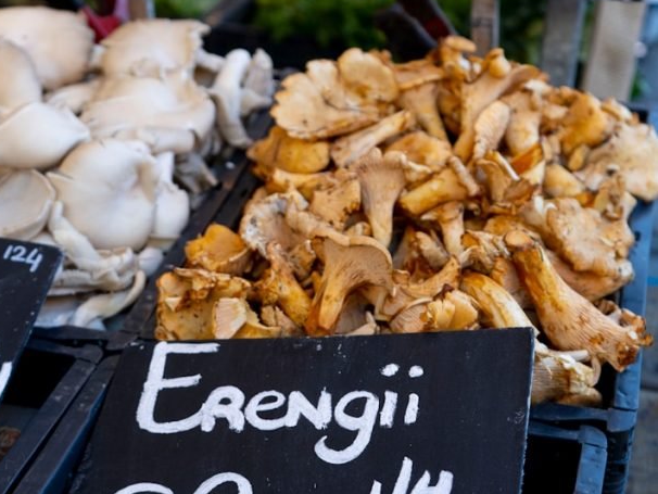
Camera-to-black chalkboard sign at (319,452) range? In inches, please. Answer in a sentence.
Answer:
The distance between the lens and the black chalkboard sign at (319,452) is 27.8 inches.
